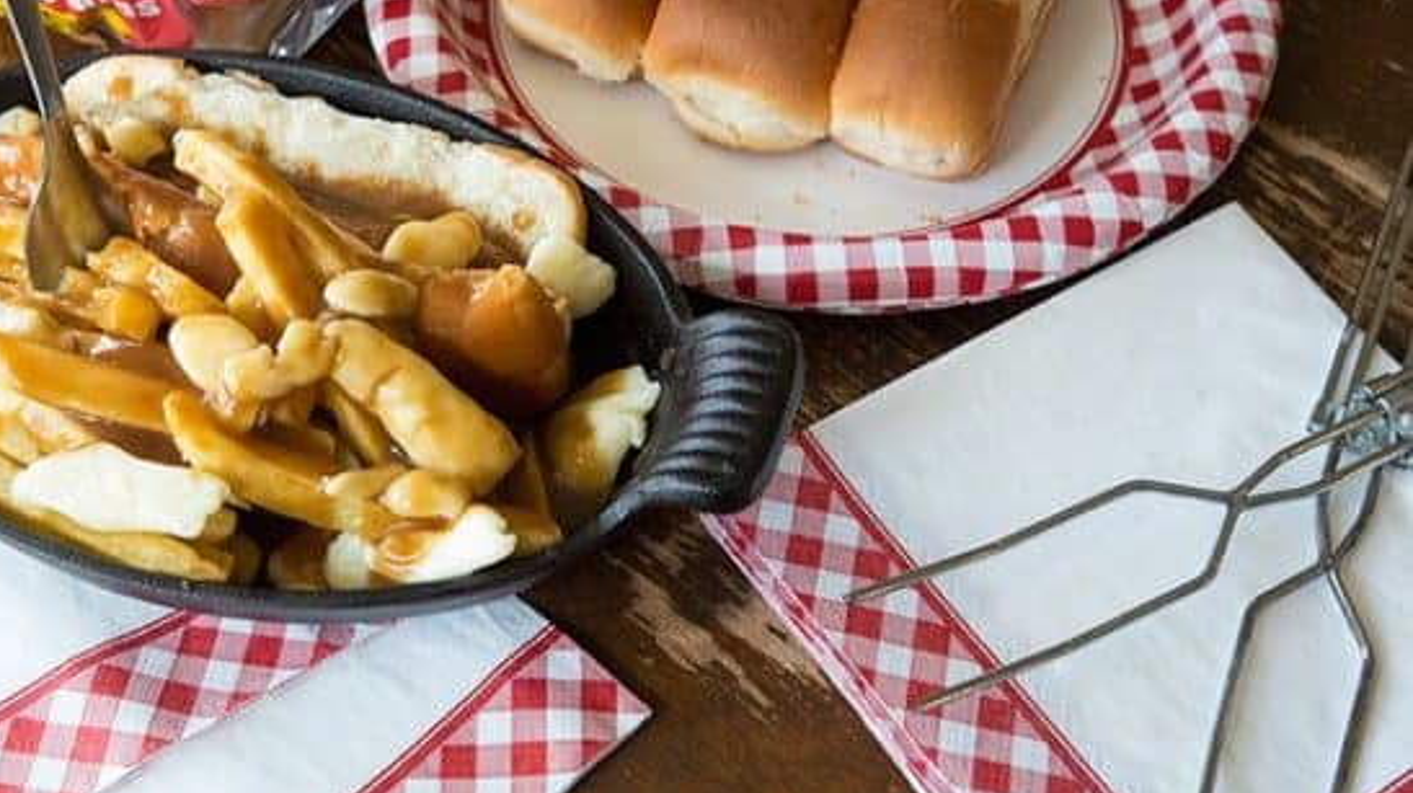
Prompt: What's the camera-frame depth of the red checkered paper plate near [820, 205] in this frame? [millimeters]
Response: Approx. 834 millimeters.

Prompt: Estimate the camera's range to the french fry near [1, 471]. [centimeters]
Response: Approx. 68.9 centimeters.

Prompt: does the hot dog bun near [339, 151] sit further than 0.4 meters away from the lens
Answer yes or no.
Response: Yes.

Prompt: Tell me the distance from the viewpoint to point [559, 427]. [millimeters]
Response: Approx. 715 millimeters.

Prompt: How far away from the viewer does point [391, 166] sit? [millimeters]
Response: Approx. 753 millimeters.

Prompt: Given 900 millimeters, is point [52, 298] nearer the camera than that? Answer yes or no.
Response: Yes.

